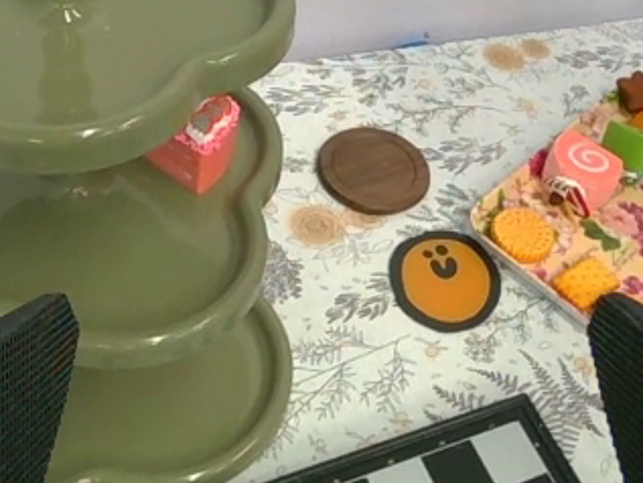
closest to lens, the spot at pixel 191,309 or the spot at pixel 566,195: The spot at pixel 191,309
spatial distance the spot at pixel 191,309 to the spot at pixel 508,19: 541 mm
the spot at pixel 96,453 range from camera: 503 mm
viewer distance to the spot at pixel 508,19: 830 mm
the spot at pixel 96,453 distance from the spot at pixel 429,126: 384 mm
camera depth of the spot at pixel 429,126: 733 mm
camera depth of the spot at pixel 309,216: 651 mm
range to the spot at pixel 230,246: 446 mm
